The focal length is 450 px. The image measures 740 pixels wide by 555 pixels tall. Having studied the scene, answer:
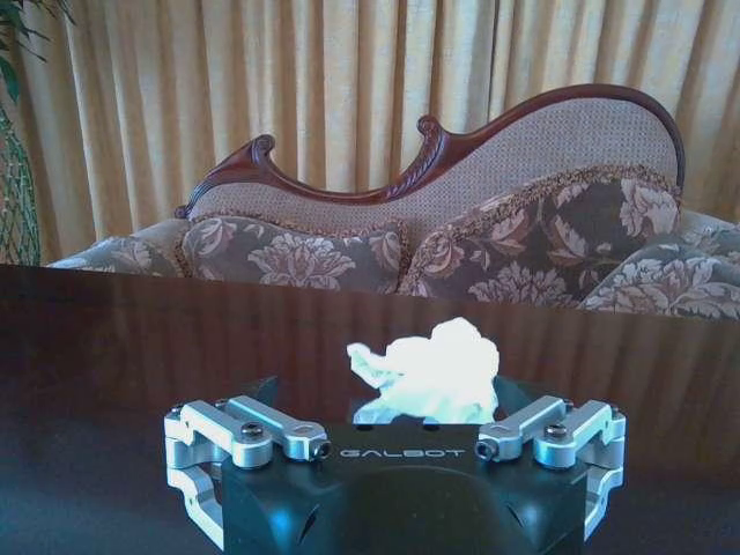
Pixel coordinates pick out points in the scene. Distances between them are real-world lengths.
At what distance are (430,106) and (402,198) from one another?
1.956 feet

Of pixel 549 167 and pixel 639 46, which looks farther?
pixel 639 46

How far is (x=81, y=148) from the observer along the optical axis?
7.029 ft

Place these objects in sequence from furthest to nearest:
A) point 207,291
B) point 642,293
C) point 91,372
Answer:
1. point 642,293
2. point 207,291
3. point 91,372

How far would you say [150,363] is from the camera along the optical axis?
0.28m

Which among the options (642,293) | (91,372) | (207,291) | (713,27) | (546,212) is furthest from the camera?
(713,27)

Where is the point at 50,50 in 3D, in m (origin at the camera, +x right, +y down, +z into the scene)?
(-1.414, -1.029, 2.002)

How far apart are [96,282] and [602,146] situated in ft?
4.59

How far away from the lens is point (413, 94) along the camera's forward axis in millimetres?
1883

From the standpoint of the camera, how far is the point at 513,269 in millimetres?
1238

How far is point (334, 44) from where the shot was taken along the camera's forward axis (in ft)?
6.17

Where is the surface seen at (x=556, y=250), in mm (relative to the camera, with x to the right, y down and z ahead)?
(515, -80, 1218)

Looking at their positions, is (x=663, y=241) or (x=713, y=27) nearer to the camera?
(x=663, y=241)

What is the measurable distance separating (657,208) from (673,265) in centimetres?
37.1

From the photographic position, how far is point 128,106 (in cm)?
206.1

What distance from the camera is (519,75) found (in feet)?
6.13

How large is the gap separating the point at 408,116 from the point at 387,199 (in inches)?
22.83

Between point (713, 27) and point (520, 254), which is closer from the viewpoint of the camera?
point (520, 254)

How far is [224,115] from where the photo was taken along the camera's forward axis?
2047mm

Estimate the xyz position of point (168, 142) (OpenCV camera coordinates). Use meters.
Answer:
(-0.936, -0.650, 2.125)

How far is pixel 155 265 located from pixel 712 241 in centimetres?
146.0

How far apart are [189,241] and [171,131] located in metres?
1.00

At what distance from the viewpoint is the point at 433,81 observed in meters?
1.86
